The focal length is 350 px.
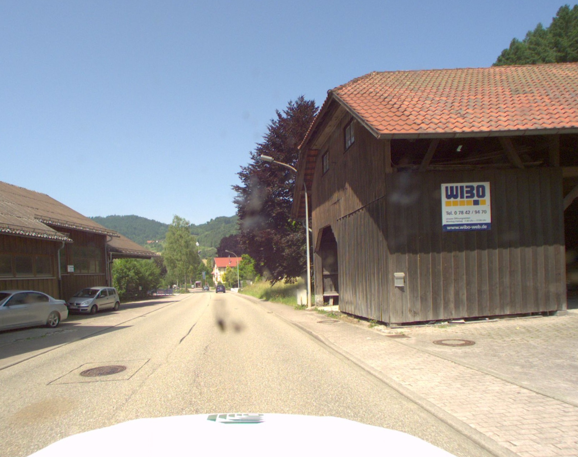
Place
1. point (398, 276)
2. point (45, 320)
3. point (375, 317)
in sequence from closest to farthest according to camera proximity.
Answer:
point (398, 276)
point (375, 317)
point (45, 320)

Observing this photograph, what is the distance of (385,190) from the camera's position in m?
10.2

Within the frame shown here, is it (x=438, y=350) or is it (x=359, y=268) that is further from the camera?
(x=359, y=268)

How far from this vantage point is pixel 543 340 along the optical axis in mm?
7653

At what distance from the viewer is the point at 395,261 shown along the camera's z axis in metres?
9.90

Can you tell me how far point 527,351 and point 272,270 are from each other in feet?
60.7

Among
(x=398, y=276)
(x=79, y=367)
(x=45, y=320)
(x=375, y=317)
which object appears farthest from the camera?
(x=45, y=320)

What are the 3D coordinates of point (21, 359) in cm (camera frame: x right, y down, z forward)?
(-606, 287, 672)

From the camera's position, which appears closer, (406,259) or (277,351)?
(277,351)

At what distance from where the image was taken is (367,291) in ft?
36.7

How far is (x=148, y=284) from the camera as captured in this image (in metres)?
47.6

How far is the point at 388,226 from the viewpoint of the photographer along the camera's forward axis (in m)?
10.0

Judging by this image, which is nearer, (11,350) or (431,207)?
(11,350)

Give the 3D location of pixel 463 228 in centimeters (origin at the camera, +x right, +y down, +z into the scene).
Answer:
(450, 10, 1032)

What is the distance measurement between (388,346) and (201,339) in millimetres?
4621

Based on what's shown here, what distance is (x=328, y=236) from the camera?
18198mm

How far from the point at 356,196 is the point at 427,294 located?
3.92 meters

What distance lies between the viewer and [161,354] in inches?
269

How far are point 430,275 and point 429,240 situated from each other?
93 centimetres

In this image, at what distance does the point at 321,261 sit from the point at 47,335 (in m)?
12.4

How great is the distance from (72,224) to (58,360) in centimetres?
1598

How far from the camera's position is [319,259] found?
17.7m

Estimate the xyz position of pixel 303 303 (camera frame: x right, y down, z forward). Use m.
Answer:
(0.66, 3.83, 17.89)
